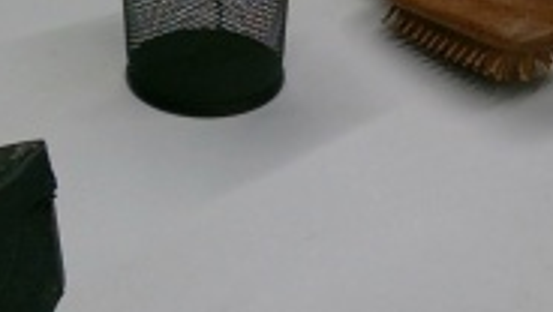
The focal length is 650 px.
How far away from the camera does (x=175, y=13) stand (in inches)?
11.79

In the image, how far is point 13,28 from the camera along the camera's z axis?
0.386 meters

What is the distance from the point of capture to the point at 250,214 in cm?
27.4

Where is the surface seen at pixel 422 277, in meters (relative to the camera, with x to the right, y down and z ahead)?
(0.057, 0.048, 0.250)

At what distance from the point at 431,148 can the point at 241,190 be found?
99 mm

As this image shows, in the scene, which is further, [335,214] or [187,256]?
[335,214]

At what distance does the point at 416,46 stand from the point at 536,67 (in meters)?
0.078

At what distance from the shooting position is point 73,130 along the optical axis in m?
0.312

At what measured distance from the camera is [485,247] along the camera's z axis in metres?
0.266

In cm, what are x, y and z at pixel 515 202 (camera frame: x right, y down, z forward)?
(10.9, 2.1, 29.0)

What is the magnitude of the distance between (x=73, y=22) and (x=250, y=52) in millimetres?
136

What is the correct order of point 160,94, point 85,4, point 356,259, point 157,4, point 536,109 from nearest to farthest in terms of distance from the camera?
1. point 356,259
2. point 157,4
3. point 160,94
4. point 536,109
5. point 85,4

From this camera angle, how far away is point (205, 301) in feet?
0.776

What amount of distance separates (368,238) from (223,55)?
112 mm

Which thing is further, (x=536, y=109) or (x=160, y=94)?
(x=536, y=109)

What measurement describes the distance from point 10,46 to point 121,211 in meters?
0.153

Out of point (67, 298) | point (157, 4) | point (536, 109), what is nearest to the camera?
point (67, 298)

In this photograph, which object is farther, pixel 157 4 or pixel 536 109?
pixel 536 109

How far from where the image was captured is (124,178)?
11.31 inches

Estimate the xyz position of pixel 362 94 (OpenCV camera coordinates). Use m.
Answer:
(0.047, -0.034, 0.355)

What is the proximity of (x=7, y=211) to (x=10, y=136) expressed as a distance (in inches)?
9.50

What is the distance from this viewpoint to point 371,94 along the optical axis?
356mm

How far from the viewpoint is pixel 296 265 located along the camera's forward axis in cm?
25.3
